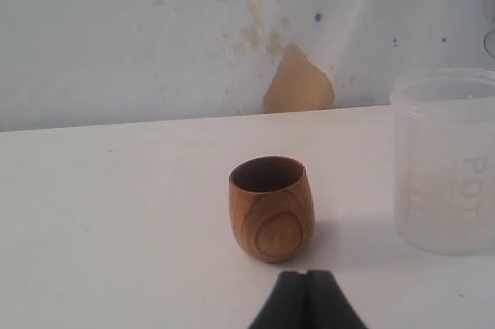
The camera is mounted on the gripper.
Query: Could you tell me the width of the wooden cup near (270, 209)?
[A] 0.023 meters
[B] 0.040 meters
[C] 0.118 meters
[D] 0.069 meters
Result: D
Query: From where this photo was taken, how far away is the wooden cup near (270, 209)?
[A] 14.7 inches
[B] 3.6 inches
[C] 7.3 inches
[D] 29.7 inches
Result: A
